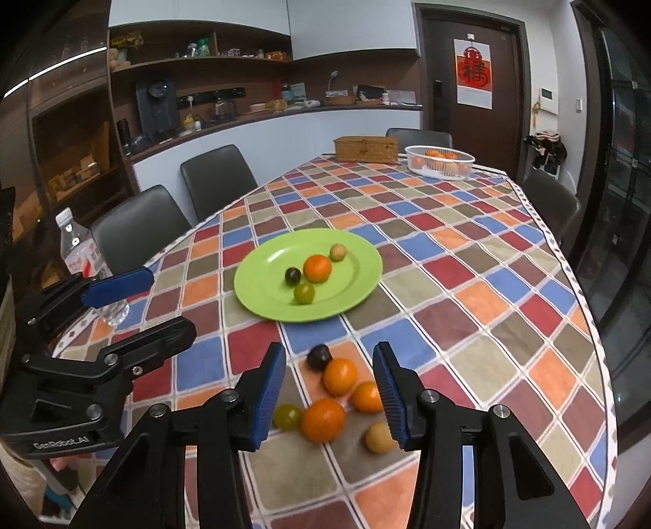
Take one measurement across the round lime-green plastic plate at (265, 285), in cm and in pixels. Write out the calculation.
Real span ≈ 21.7 cm
Edge pixels: (233, 287), (382, 262)
Apparent span = √((382 - 233)² + (287 - 262)²) = 151 px
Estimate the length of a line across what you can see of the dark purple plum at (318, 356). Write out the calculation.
Real span ≈ 3.0 cm
Edge pixels: (310, 369), (327, 345)
Apparent span = √((327 - 310)² + (369 - 345)²) = 29 px
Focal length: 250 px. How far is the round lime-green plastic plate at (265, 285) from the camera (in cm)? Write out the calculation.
Depth = focal length × real span / apparent span = 250 × 21.7 / 151 = 35.9 cm
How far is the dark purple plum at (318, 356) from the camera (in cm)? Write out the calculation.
Depth = focal length × real span / apparent span = 250 × 3.0 / 29 = 25.9 cm
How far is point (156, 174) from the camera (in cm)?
81.9
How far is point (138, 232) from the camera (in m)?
0.710
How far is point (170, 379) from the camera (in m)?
0.247
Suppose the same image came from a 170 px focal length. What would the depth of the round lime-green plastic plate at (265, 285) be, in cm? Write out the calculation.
Depth = focal length × real span / apparent span = 170 × 21.7 / 151 = 24.4 cm
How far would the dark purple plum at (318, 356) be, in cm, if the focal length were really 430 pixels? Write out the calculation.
Depth = focal length × real span / apparent span = 430 × 3.0 / 29 = 44.5 cm
